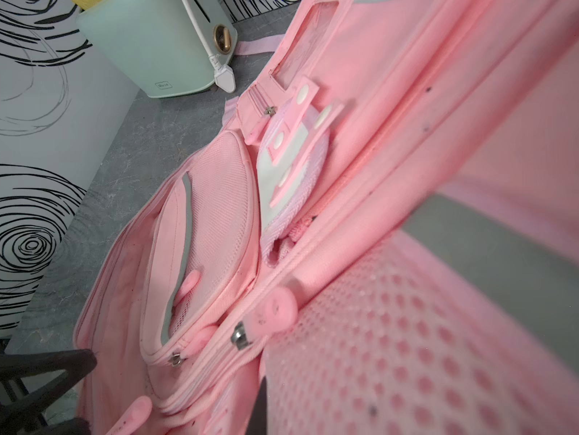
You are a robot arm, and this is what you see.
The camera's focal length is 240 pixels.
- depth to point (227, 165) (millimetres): 241
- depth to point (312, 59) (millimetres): 178
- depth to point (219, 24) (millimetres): 361
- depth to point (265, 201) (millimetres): 165
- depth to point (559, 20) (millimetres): 68
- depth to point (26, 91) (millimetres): 444
